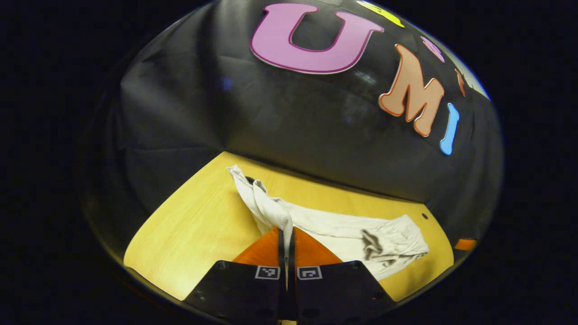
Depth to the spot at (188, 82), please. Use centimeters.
27.0 cm
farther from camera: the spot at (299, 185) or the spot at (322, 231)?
The spot at (299, 185)
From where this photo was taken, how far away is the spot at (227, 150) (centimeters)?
43.8 cm
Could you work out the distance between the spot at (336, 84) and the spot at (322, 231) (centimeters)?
38.2 cm
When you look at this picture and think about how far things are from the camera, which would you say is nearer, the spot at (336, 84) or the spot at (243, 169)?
The spot at (336, 84)
